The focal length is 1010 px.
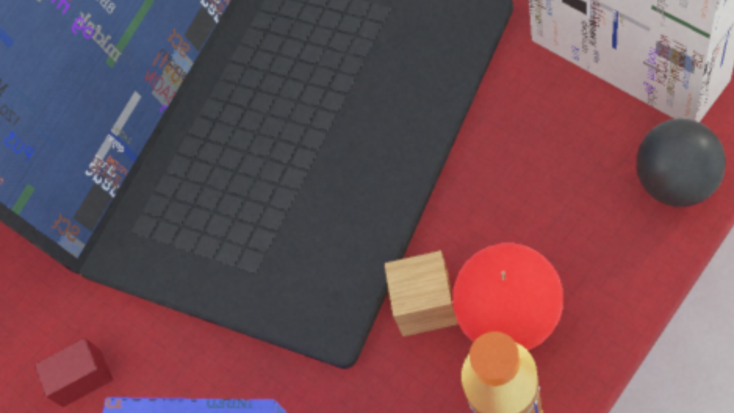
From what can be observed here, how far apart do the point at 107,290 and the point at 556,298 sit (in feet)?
1.17

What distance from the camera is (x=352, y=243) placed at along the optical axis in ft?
2.57

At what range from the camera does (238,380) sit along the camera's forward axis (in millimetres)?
762

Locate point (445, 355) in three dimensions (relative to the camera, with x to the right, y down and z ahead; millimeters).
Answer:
(57, 109, 739)

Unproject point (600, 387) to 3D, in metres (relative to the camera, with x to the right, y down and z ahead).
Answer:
(0.165, 0.129, 0.705)

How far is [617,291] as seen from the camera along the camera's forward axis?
0.73 meters

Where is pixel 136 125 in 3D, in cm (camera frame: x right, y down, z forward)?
(-18.2, -6.5, 83.9)

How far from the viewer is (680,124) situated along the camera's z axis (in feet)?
2.35

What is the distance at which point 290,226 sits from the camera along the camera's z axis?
79.9 centimetres

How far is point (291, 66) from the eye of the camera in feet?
2.85

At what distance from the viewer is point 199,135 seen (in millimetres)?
853

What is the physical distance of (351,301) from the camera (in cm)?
76.0

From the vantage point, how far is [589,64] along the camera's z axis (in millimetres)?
817
